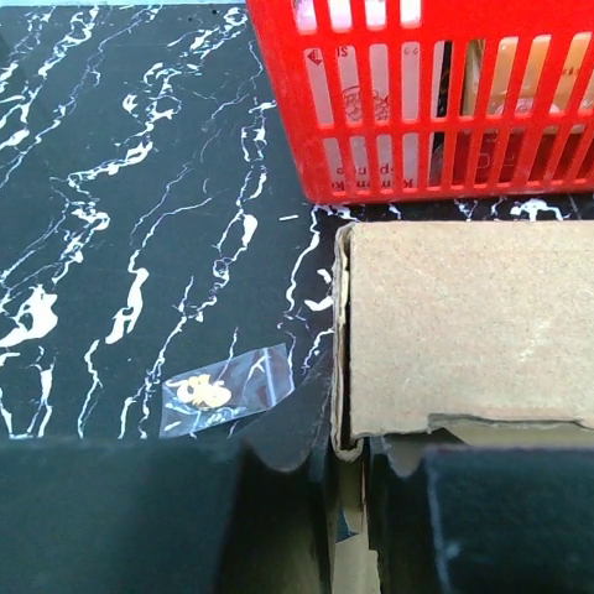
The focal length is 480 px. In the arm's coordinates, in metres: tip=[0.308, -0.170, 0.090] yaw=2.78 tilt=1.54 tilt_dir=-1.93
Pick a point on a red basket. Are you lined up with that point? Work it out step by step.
Red basket: at (499, 98)
Going straight down, the gripper lands at: (350, 364)
Gap right in the picture: about 0.074 m
Gap up in the picture: about 0.156 m
Picture right, in the arm's axes = (cos(yaw), sin(yaw)) = (cos(2.78), sin(2.78)) = (-0.935, 0.354)
Picture up, in the arm's axes = (-sin(yaw), cos(yaw)) = (-0.354, -0.935)
Move = gap right * picture right + gap up * picture up = 0.074 * (-0.935, 0.354) + 0.156 * (-0.354, -0.935) = (-0.124, -0.120) m
New position = tip + move = (0.308, -0.170) + (-0.124, -0.120) = (0.184, -0.290) m
Length of the move = sqrt((-0.124)^2 + (-0.120)^2) = 0.173 m
Lined up (within 0.02 m)? 0.173 >= 0.02, so no
